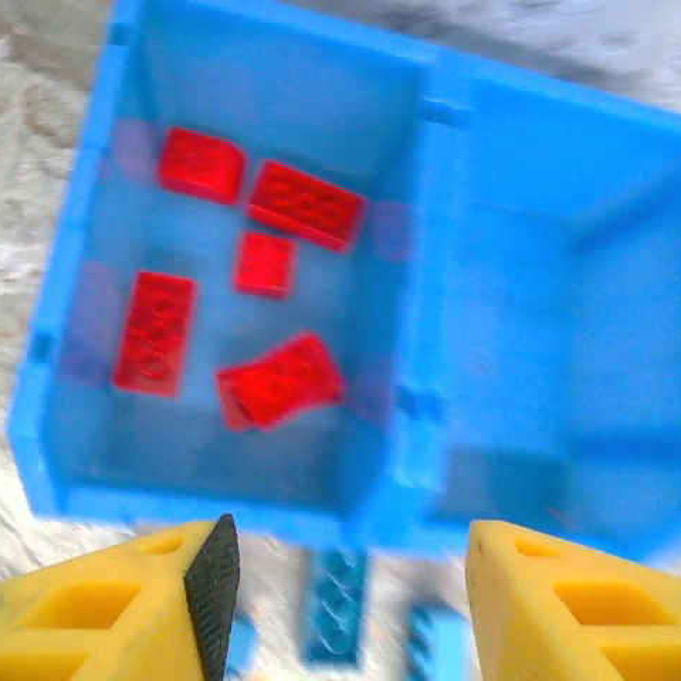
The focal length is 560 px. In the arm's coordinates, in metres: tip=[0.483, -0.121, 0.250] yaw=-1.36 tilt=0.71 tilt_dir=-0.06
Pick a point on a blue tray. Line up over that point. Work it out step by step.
Blue tray: pixel (514, 318)
Spot straight below the gripper: (261, 501)
Gap right in the picture ≈ 0.165 m
Gap up in the picture ≈ 0.113 m
Picture right, in the arm's axes = (cos(yaw), sin(yaw)) = (cos(-1.36), sin(-1.36)) = (0.209, -0.978)
Picture up, in the arm's axes = (-sin(yaw), cos(yaw)) = (0.978, 0.209)
Move = gap right × picture right + gap up × picture up = 0.165 × (0.209, -0.978) + 0.113 × (0.978, 0.209) = (0.145, -0.138) m
Goal = tip + move = (0.483, -0.121) + (0.145, -0.138) = (0.628, -0.259) m
Distance to move = √(0.145² + (-0.138)²) = 0.200 m
Lined up before the move (within 0.02 m)? 0.200 ≥ 0.02, so no
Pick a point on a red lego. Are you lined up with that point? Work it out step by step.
Red lego: pixel (291, 199)
Spot straight below the gripper: (261, 501)
Gap right in the picture ≈ 0.013 m
Gap up in the picture ≈ 0.170 m
Picture right, in the arm's axes = (cos(yaw), sin(yaw)) = (cos(-1.36), sin(-1.36)) = (0.209, -0.978)
Picture up, in the arm's axes = (-sin(yaw), cos(yaw)) = (0.978, 0.209)
Move = gap right × picture right + gap up × picture up = 0.013 × (0.209, -0.978) + 0.170 × (0.978, 0.209) = (0.169, 0.023) m
Goal = tip + move = (0.483, -0.121) + (0.169, 0.023) = (0.652, -0.098) m
Distance to move = √(0.169² + 0.023²) = 0.171 m
Lined up (within 0.02 m)? 0.171 ≥ 0.02, so no
